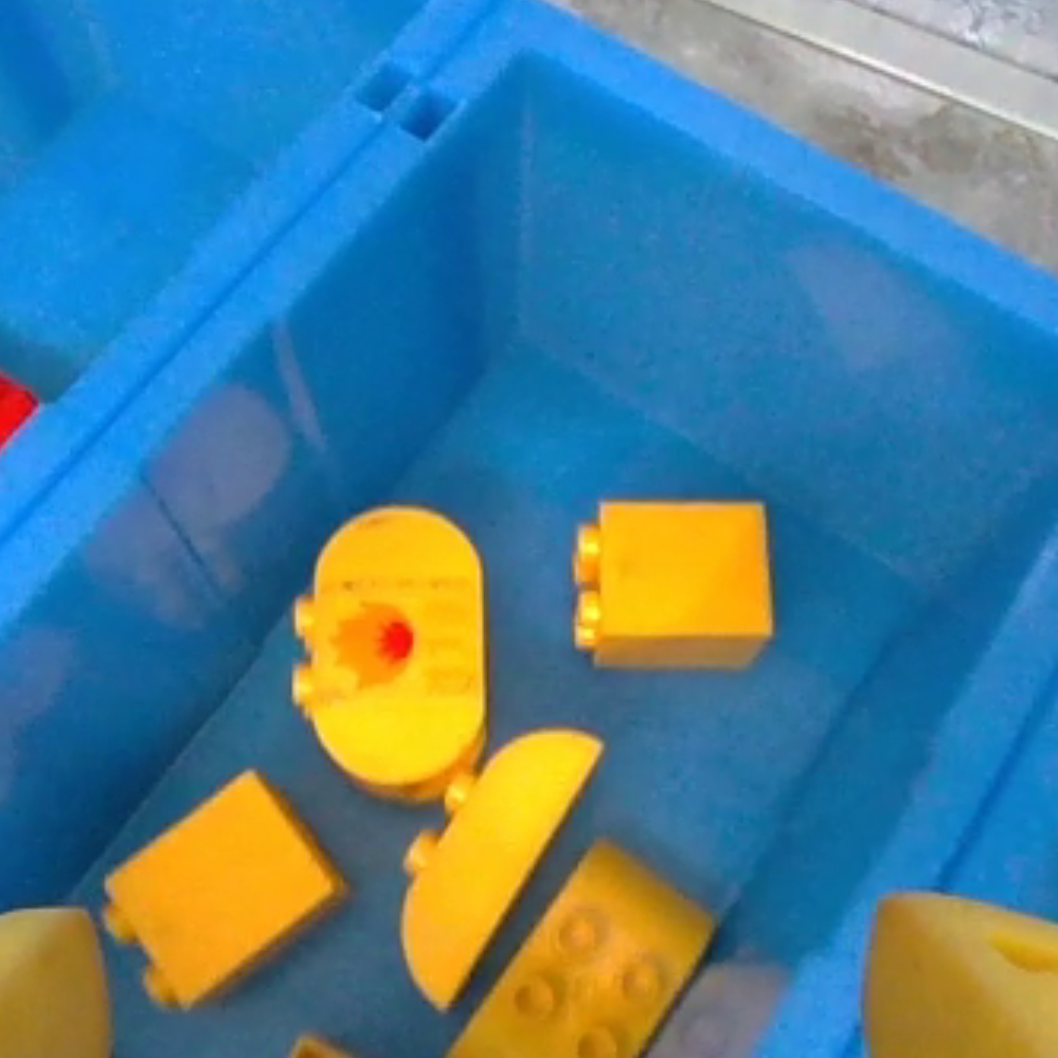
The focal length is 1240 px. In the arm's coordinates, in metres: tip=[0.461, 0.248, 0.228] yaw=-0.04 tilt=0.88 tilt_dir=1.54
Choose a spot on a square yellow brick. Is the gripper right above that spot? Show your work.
Square yellow brick: pixel (233, 875)
Where the gripper would land: (496, 1037)
Gap right in the picture ≈ -0.054 m
Gap up in the picture ≈ 0.032 m
Picture right, in the arm's axes = (cos(yaw), sin(yaw)) = (cos(-0.04), sin(-0.04)) = (0.999, -0.040)
Picture up, in the arm's axes = (-sin(yaw), cos(yaw)) = (0.040, 0.999)
Move = gap right × picture right + gap up × picture up = -0.054 × (0.999, -0.040) + 0.032 × (0.040, 0.999) = (-0.053, 0.034) m
Goal = tip + move = (0.461, 0.248) + (-0.053, 0.034) = (0.408, 0.282) m
Distance to move = √((-0.053)² + 0.034²) = 0.063 m
Lined up (within 0.02 m)? 0.063 ≥ 0.02, so no
